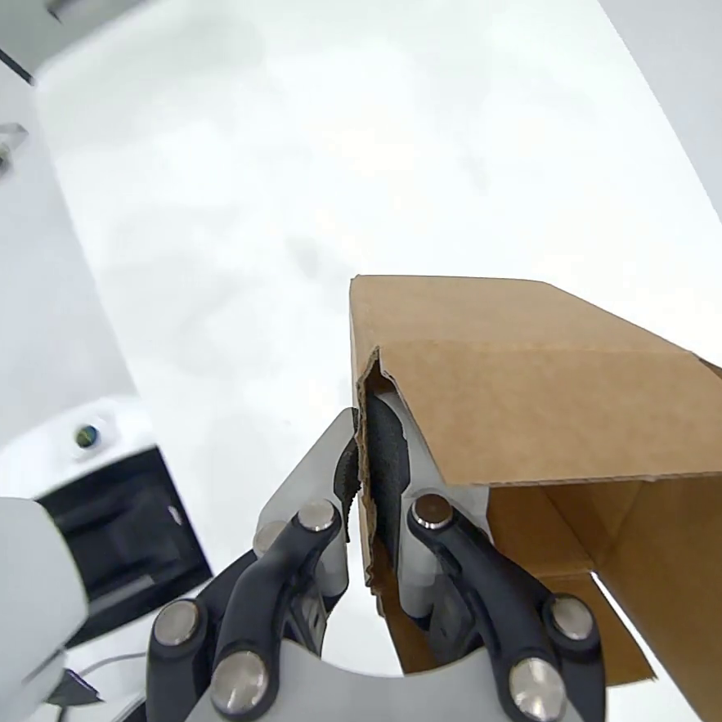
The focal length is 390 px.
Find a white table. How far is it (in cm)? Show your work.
Pixel: (281, 162)
Edges: (107, 308), (675, 140)
Span in pixels = sqrt((675 - 107)**2 + (308 - 140)**2) = 592 px
Actual span ~ 60.0 cm
Depth = focal length * actual span / span in pixels = 390 * 60.0 / 592 = 39.5 cm
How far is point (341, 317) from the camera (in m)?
0.387
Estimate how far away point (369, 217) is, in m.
0.384
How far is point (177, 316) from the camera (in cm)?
39.8
